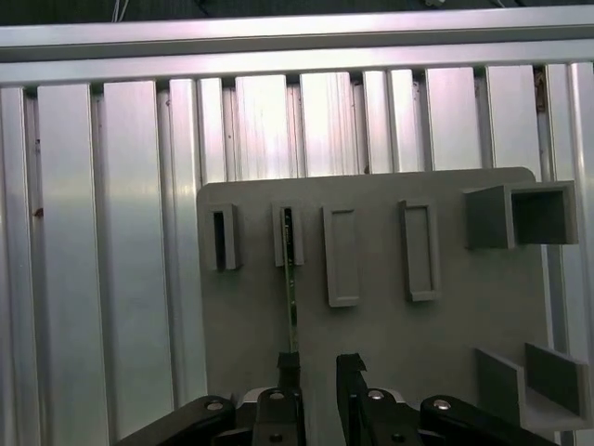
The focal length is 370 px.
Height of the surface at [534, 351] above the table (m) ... 0.015
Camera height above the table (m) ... 0.224
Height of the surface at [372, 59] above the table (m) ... 0.000
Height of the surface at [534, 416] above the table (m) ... 0.039
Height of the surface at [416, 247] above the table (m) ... 0.016
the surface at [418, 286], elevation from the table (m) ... 0.017
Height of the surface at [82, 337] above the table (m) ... 0.000
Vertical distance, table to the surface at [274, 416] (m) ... 0.122
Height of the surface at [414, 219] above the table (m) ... 0.016
